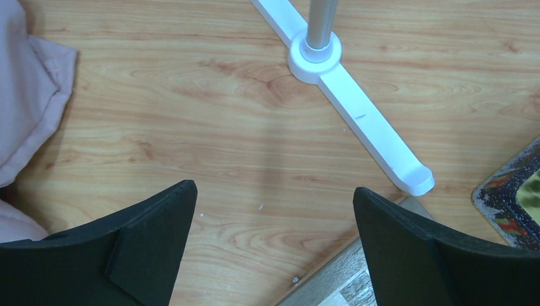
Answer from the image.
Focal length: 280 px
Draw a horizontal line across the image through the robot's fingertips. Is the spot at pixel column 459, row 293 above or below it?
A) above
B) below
B) below
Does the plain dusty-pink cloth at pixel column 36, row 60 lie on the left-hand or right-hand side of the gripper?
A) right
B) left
B) left
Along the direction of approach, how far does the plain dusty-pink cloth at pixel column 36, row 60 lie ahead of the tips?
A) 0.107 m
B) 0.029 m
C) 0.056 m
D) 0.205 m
D) 0.205 m
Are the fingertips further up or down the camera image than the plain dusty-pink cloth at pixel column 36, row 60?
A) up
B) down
B) down
